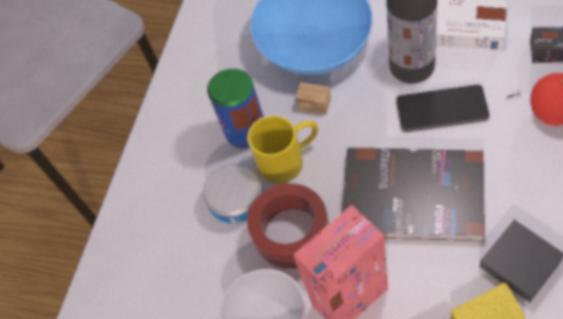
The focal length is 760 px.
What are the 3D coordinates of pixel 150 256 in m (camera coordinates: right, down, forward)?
(-0.185, 0.140, 1.126)

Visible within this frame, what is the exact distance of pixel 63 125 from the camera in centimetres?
239.4

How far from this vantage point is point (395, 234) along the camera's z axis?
1.071m

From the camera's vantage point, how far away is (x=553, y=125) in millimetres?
1109

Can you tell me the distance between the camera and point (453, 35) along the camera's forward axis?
3.972 feet

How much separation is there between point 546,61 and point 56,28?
4.074 feet

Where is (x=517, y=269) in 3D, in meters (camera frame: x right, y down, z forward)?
(0.321, 0.150, 1.001)

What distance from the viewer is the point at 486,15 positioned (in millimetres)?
1221

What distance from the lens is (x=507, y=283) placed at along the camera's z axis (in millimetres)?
1004

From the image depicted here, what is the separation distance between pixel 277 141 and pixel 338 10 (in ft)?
0.873

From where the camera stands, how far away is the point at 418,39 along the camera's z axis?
1116 millimetres

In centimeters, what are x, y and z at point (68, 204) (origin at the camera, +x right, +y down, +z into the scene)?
(-58.9, 13.0, 225.2)

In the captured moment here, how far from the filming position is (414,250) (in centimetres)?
106.4

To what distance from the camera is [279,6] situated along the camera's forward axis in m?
1.288
